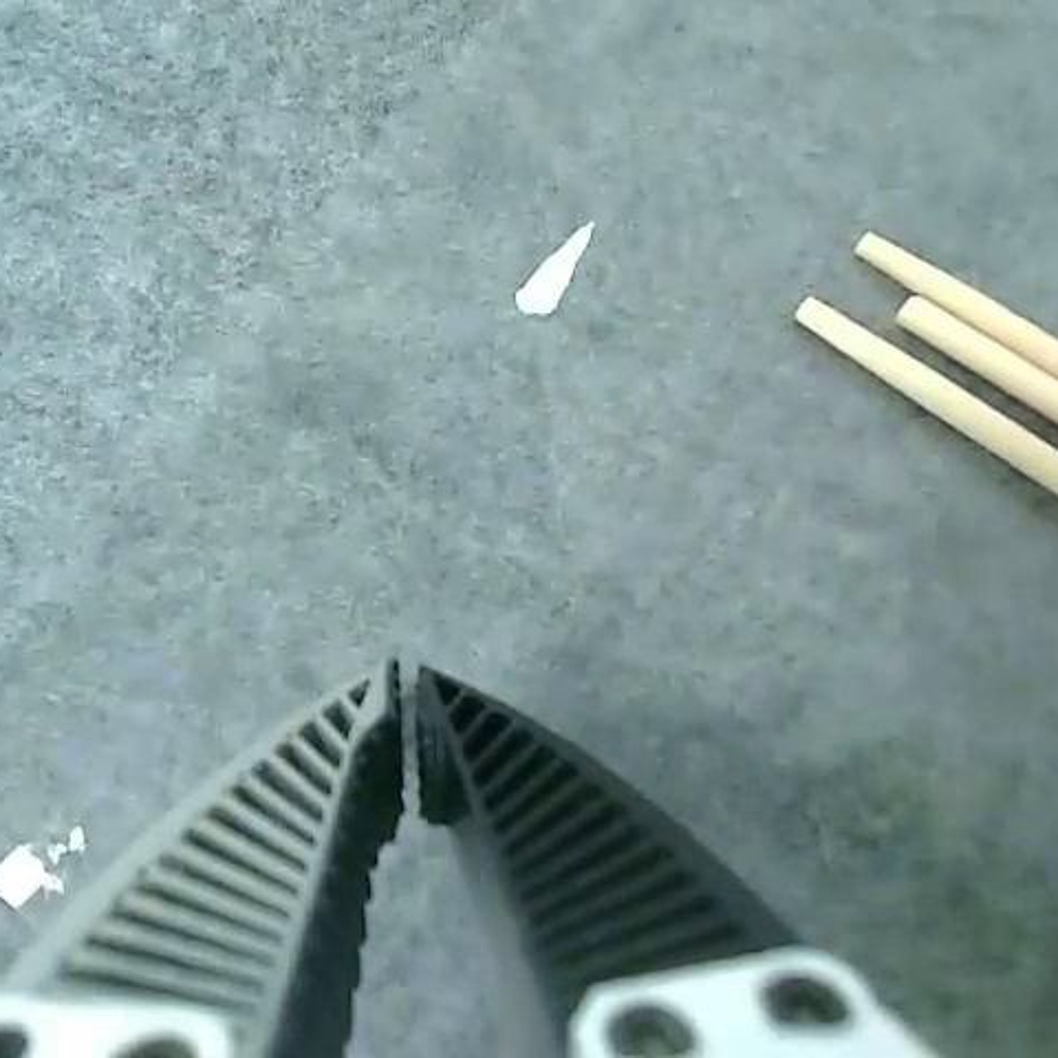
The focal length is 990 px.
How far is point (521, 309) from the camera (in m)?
0.181
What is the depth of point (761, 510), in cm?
16.7
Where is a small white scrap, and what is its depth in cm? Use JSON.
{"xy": [552, 272], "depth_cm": 18.3}
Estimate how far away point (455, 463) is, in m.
0.173
